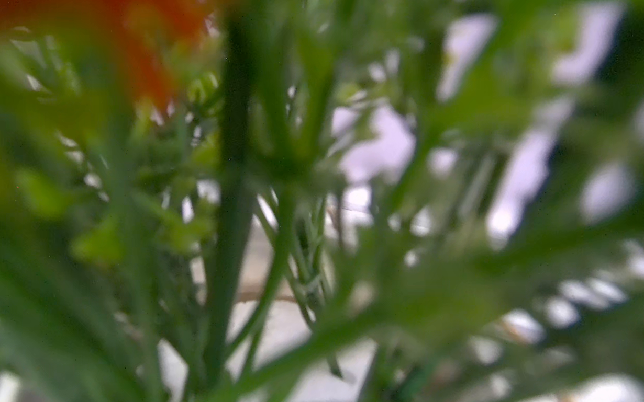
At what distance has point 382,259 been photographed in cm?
5.3

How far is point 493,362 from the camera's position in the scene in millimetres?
57

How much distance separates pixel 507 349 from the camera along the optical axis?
2.10 inches

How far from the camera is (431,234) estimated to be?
5.7 centimetres

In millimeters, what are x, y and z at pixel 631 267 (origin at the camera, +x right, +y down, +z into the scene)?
(36, 7, 49)

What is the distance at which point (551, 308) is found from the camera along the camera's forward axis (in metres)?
0.053

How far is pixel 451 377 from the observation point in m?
0.099

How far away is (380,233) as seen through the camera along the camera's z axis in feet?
0.178

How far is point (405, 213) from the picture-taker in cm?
5.8

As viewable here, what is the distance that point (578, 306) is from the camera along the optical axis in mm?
53
